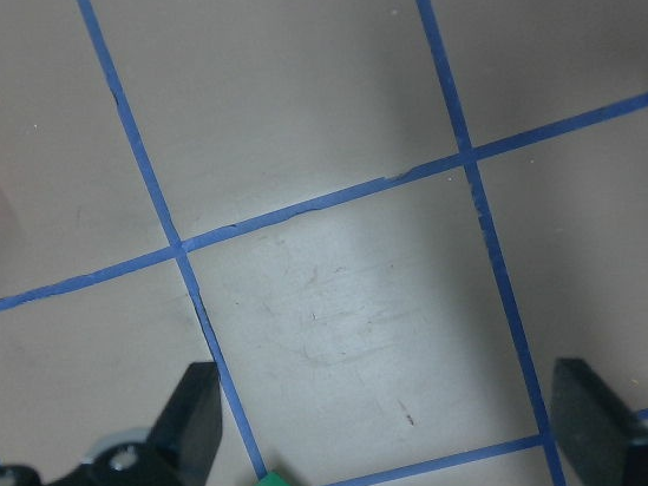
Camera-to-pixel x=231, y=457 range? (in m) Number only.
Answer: 0.484
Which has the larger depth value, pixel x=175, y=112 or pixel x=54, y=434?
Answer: pixel x=54, y=434
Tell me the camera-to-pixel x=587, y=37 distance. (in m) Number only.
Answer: 0.379
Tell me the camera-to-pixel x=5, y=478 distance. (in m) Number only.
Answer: 0.095
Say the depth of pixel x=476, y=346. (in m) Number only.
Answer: 0.436
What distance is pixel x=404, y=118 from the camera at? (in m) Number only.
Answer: 0.407
